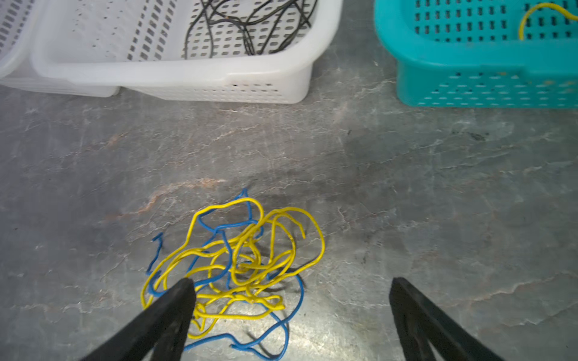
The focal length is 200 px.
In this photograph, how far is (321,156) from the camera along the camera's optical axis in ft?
0.678

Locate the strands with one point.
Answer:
(238,265)

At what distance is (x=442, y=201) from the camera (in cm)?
17.5

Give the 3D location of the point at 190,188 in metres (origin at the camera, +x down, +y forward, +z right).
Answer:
(0.017, 0.236, -0.119)

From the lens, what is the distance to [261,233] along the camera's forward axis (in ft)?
0.671

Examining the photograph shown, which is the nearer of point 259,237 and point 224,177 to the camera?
point 259,237

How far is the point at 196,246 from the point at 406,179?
0.730 ft

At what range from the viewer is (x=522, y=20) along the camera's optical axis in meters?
0.179

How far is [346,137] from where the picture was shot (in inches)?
8.06

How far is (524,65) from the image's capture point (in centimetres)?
8.6

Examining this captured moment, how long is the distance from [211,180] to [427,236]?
0.722ft

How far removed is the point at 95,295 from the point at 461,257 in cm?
38.4

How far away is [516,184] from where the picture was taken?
16.5 cm

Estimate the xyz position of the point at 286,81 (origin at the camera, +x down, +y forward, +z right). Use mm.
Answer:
(-66, 154, -4)

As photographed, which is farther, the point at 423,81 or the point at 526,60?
the point at 423,81

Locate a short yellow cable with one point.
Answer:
(547, 5)

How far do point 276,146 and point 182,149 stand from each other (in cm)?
12.1

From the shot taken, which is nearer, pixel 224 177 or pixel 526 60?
pixel 526 60

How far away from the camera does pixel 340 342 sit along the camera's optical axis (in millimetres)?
173
